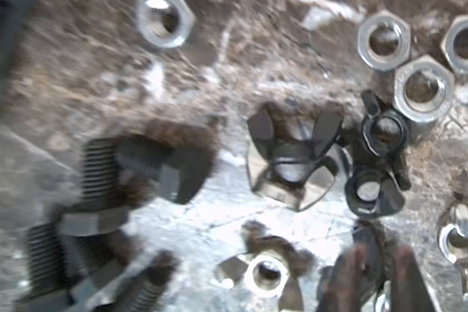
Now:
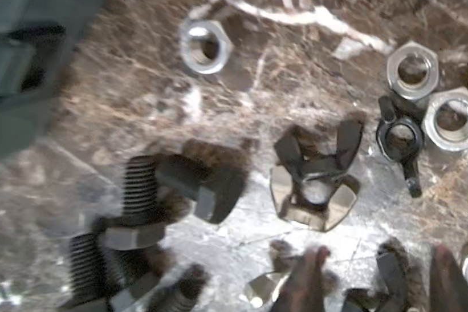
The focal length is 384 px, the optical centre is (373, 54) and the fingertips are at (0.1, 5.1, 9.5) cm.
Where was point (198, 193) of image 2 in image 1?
[161, 171]
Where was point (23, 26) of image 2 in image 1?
out of view
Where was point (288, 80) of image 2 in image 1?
[255, 53]
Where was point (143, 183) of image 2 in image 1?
[102, 165]
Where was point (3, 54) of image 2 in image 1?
out of view
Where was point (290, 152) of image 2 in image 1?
[263, 132]
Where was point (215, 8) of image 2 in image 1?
out of view
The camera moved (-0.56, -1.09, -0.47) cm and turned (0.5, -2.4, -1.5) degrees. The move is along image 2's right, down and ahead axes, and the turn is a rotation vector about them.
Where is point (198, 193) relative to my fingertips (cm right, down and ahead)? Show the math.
Match in image 1: (161, 171)
Lens distortion: small, but non-square pixels can throw off triangulation
Estimated depth ~ 15.9 cm
Right of the camera ~ -7.3 cm
Down from the camera ~ 5.4 cm
From the fingertips = (right, down, depth) - fingertips = (-7.3, 5.4, 15.9) - (0.1, 5.1, 9.5) = (-7.4, 0.3, 6.4) cm
Between the fingers? no
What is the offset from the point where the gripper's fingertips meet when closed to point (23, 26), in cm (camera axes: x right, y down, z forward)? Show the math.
Match in image 1: out of view, so can't triangulate
Estimated depth ~ 13.6 cm
Right of the camera = (x - centre x) * depth / focal length = (23 - 373) * 13.6 / 384 = -12.4 cm
Down from the camera = (y - centre y) * depth / focal length = (26 - 54) * 13.6 / 384 = -1.0 cm
From the fingertips = (right, down, depth) - fingertips = (-12.4, -1.0, 13.6) - (0.1, 5.1, 9.5) = (-12.5, -6.1, 4.1) cm
Between the fingers? no
